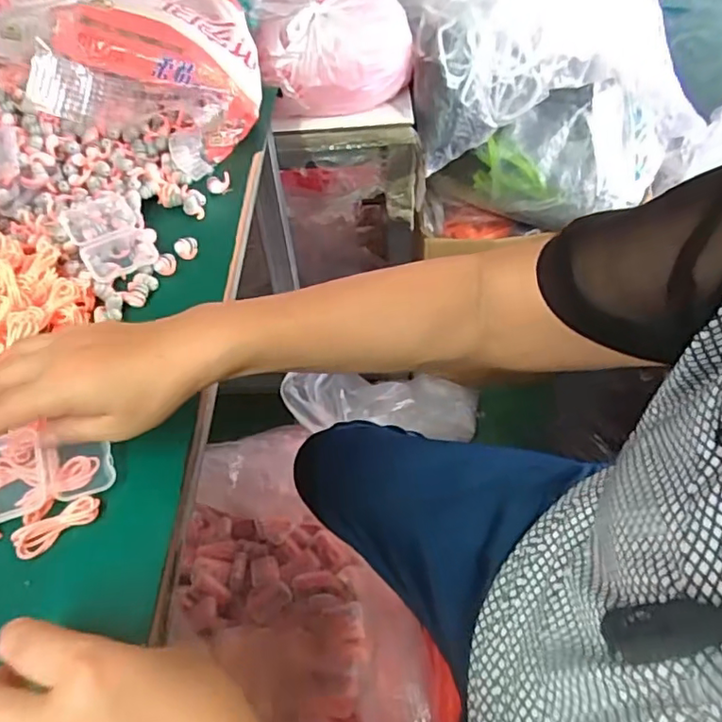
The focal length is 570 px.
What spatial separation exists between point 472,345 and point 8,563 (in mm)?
310

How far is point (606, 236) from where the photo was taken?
313 millimetres

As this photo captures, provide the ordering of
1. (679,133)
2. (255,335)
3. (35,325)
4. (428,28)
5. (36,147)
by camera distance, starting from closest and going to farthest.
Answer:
(255,335) → (35,325) → (36,147) → (428,28) → (679,133)

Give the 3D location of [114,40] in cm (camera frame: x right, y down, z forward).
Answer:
(-23.2, -30.3, 50.7)

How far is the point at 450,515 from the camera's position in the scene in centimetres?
49.5

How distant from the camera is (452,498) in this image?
1.670 feet

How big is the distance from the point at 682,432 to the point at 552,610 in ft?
0.431

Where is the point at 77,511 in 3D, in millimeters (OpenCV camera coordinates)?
(-171, 89, 342)

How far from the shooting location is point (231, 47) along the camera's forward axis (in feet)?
2.000

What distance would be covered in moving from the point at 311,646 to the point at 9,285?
21.21 inches

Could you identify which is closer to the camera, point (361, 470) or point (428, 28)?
point (361, 470)

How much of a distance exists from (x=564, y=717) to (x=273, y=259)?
2.386 ft

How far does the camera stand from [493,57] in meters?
0.752

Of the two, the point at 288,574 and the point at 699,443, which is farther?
the point at 288,574

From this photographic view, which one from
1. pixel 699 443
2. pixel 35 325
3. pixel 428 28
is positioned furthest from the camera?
pixel 428 28

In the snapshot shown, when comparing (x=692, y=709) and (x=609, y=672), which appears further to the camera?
(x=609, y=672)

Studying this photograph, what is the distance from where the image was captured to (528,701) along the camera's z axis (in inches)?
13.35

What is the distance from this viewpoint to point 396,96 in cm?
77.4

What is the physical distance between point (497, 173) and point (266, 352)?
0.645m

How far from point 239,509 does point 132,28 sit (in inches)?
24.54

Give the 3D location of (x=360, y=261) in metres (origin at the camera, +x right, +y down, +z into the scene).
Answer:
(-0.005, -0.243, 1.366)

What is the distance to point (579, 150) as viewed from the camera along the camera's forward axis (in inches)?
33.36

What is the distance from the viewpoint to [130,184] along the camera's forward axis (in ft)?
1.720
